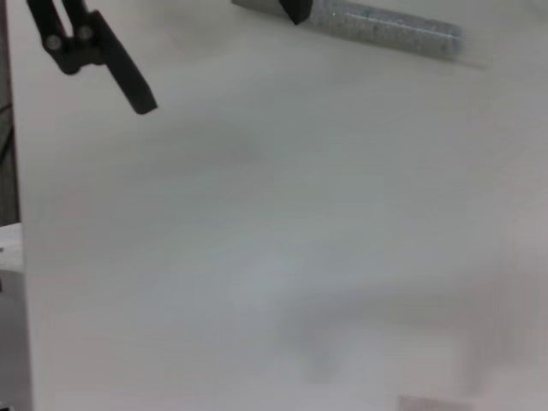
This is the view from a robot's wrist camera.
[request] Estimate the camera's range to the spot at 81,311. Answer in metres. Just the number.
[reply] 0.253
[request] Report the depth value at the spot at 386,283. Answer in metres. Just the number.
[reply] 0.235
[request] Find the distance between the spot at 223,227 and the camera. Answer in metres. Just the number.
[reply] 0.250
[request] Camera distance of the spot at 527,78? Answer in metres. Just the number.
[reply] 0.243
[request] How far from the camera would you say the spot at 78,312 is? Answer in metres. Just the number.
[reply] 0.253
[request] Tell me how far into the scene the spot at 340,66 sits, measured from the camera. Answer in metres. Just the number.
[reply] 0.257
[request] What's the as-the-crow-flies distance from the spot at 340,66 to the spot at 81,311? Answer in metres. Just the number.
[reply] 0.174
[request] What is the distance between the camera and the spot at 503,56? Answer in metres. Just the number.
[reply] 0.247
